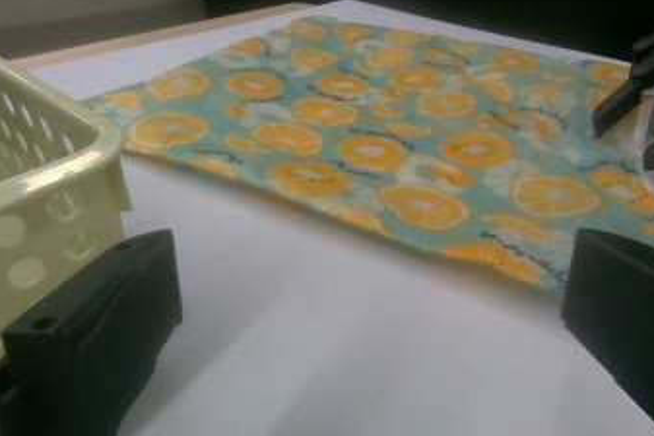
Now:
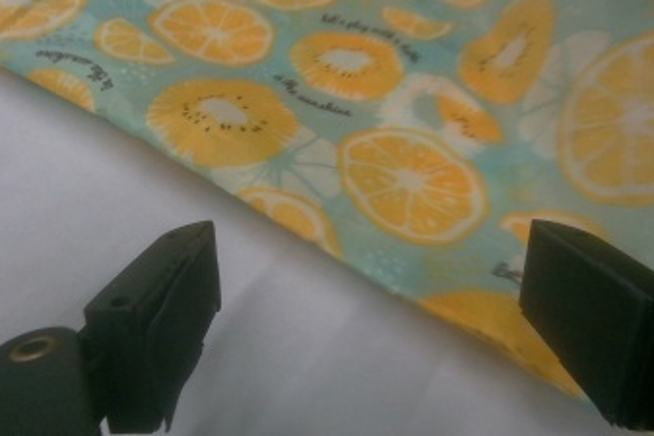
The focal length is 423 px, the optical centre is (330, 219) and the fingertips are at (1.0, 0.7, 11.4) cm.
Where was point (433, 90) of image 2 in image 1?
[427, 163]
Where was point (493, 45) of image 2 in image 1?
[461, 140]
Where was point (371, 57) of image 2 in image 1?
[385, 148]
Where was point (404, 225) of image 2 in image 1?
[423, 223]
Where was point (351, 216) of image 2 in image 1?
[393, 219]
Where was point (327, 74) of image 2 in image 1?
[360, 158]
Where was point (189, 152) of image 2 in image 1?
[294, 192]
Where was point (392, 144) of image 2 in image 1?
[408, 190]
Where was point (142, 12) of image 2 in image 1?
[244, 130]
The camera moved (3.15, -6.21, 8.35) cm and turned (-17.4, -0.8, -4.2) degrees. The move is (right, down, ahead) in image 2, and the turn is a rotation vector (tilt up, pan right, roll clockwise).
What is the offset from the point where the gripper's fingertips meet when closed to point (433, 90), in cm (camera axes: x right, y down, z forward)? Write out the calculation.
Same point in image 1: (427, 163)
Lens distortion: small
With the camera's turn undone = (427, 163) rotated by (17.4, 0.8, 4.2) degrees = (452, 31)
Disparity in y = 31 − 90 = -59 px
Pixels from centre = 31 − 219 = -188 px
Depth = (focal length × move down − pixels from centre × move ahead) ÷ disparity = (423 × (-6.21) − (-188) × 8.35) ÷ (-59) = (-2626.83 − (-1569.8)) ÷ (-59) = -1057.03 ÷ (-59) = 17.9 cm
Right of the camera = (x − centre x) × depth ÷ focal length = (433 − 330) × 17.9 ÷ 423 = 4.4 cm
Down from the camera = (y − centre y) × depth ÷ focal length = (90 − 219) × 17.9 ÷ 423 = -5.5 cm
From the fingertips = (right, down, depth) − fingertips = (4.4, -5.5, 17.9) − (1.0, 0.7, 11.4) = (3.4, -6.2, 6.5) cm
Would closing now pinch that exact spot? no
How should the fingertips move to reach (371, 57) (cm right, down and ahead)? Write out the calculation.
Same point in image 1: (385, 148)
Lens distortion: small
With the camera's turn undone = (385, 148) rotated by (17.4, 0.8, 4.2) degrees = (408, 9)
Disparity in y = 9 − 57 = -48 px
Pixels from centre = 9 − 219 = -210 px
Depth = (focal length × move down − pixels from centre × move ahead) ÷ disparity = (423 × (-6.21) − (-210) × 8.35) ÷ (-48) = (-2626.83 − (-1753.5)) ÷ (-48) = -873.33 ÷ (-48) = 18.2 cm
Right of the camera = (x − centre x) × depth ÷ focal length = (371 − 330) × 18.2 ÷ 423 = 1.8 cm
Down from the camera = (y − centre y) × depth ÷ focal length = (57 − 219) × 18.2 ÷ 423 = -7.0 cm
From the fingertips = (right, down, depth) − fingertips = (1.8, -7.0, 18.2) − (1.0, 0.7, 11.4) = (0.8, -7.7, 6.8) cm
Would closing now pinch that exact spot? no
